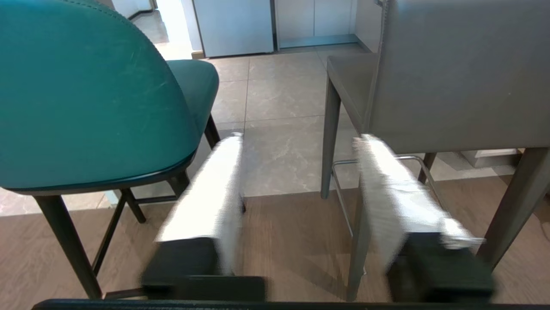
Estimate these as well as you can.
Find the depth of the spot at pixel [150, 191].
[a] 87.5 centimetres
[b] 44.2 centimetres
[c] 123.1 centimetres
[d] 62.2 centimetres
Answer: c
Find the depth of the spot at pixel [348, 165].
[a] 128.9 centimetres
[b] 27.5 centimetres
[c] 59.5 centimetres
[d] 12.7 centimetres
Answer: a
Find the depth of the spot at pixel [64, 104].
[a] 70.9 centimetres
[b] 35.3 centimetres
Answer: b
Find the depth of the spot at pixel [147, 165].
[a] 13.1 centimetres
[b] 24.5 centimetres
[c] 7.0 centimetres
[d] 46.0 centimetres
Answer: d
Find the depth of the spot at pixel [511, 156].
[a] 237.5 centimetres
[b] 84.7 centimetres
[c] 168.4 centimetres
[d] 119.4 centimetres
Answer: d
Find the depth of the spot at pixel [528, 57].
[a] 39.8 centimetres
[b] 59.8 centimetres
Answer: a
